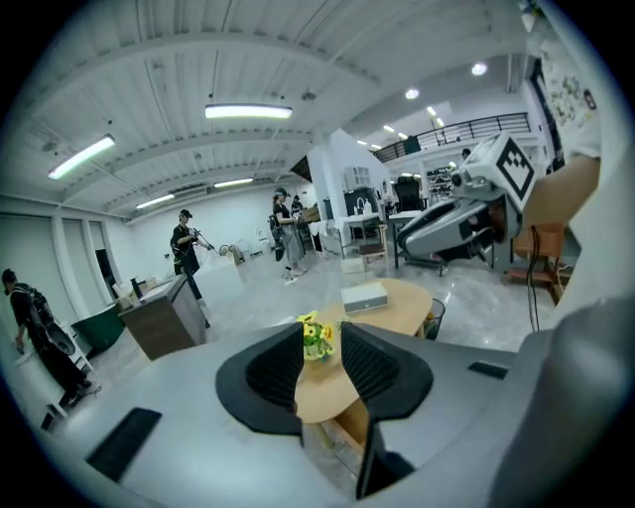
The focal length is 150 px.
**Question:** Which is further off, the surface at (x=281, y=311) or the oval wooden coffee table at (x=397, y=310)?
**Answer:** The surface at (x=281, y=311).

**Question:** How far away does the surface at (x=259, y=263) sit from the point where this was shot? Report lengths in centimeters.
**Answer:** Depth: 425.3 cm.

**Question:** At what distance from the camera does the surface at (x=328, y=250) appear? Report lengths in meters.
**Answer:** That's 3.267 m.

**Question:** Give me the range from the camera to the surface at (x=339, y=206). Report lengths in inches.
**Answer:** Estimated at 125.1 in.

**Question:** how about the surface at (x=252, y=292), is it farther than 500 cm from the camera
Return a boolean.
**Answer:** false

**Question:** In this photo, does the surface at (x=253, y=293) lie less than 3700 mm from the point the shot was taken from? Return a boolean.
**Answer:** true

